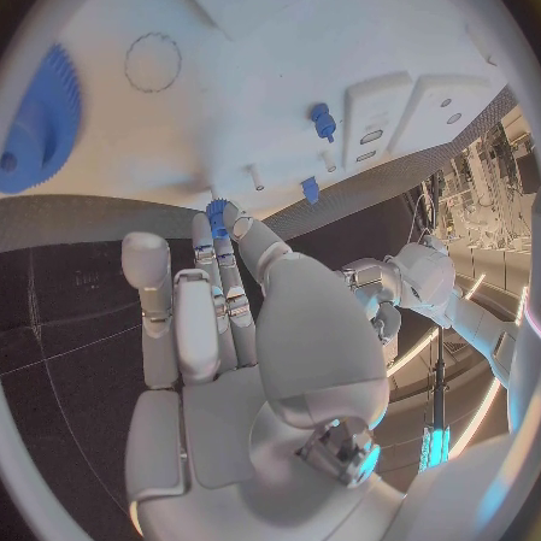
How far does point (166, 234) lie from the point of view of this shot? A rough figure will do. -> Approx. 20 cm
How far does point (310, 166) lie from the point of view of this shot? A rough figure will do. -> Approx. 17 cm
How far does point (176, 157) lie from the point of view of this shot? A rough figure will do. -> Approx. 9 cm
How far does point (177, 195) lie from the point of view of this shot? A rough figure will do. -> Approx. 13 cm
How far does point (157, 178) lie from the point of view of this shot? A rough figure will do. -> Approx. 10 cm
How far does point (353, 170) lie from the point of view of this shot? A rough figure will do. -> Approx. 20 cm
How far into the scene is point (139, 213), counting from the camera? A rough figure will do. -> Approx. 13 cm
